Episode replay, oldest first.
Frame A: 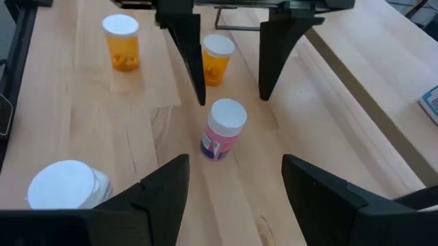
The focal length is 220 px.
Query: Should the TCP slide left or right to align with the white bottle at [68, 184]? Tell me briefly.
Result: Left, no doubt.
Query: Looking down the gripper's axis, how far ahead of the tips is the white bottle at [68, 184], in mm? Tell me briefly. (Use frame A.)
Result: Around 26 millimetres to go.
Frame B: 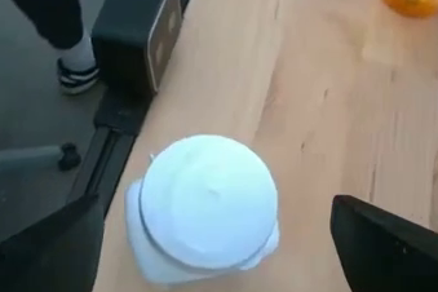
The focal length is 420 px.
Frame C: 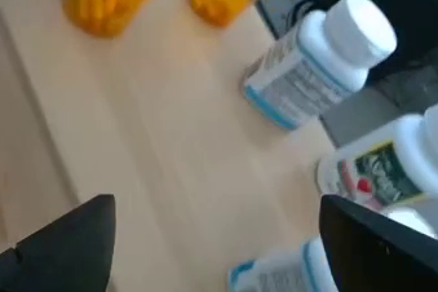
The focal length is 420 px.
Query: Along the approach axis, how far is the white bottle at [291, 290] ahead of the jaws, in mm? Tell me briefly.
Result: Close to 41 millimetres.
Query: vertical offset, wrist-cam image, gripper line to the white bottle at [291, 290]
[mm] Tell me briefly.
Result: That's 61 millimetres down, gripper frame.
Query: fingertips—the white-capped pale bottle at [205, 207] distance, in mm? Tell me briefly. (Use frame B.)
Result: About 4 millimetres.
